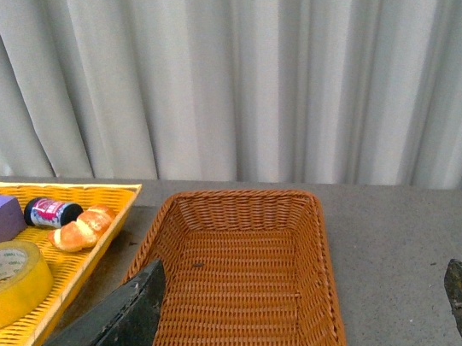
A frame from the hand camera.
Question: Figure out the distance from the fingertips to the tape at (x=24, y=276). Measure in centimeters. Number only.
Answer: 44.3

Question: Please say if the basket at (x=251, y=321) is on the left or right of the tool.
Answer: left

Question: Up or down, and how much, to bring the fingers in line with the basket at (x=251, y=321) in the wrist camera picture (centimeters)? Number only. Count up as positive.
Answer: -26.7

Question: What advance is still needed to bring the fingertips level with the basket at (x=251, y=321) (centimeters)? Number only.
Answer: 19.6

